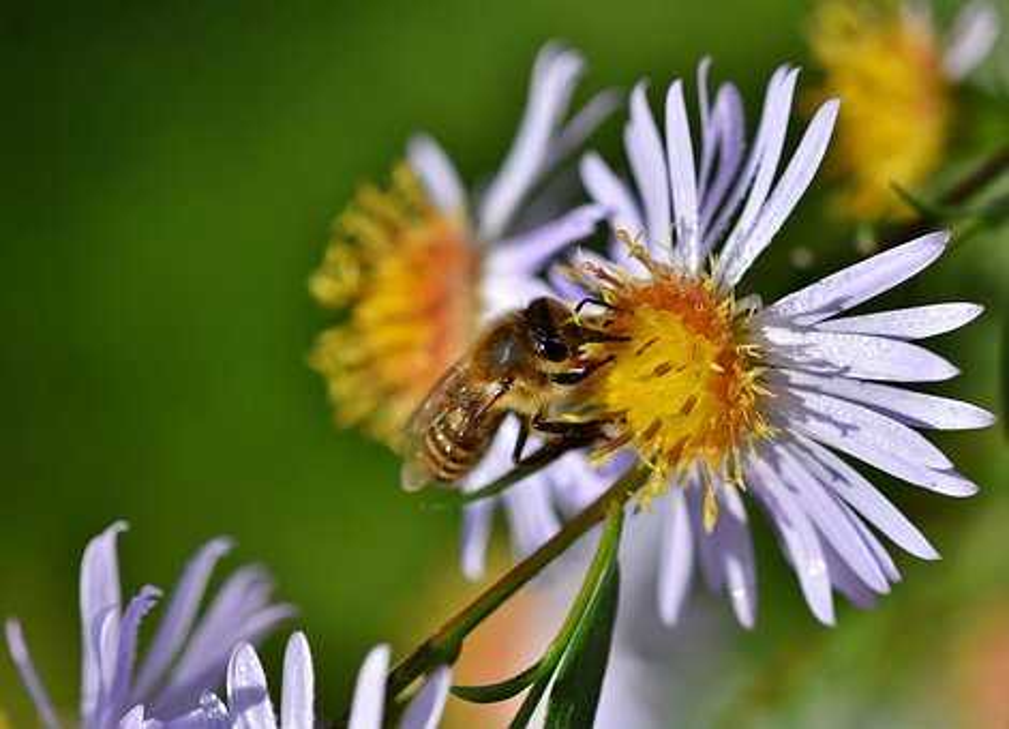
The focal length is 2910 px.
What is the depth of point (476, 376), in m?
0.16
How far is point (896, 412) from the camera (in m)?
0.15
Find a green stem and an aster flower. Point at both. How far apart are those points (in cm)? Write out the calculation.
Green stem: pixel (506, 588), depth ≈ 14.2 cm
Aster flower: pixel (759, 359), depth ≈ 15.5 cm
Gap across the image ≈ 1.7 cm
Depth gap = 15.5 − 14.2 = 1.3 cm
Distance = √(gap across the image² + depth gap²) = √(1.7² + 1.3²) = 2.1 cm
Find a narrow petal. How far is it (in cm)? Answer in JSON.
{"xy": [894, 402], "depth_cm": 14.8}
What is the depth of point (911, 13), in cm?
20.2
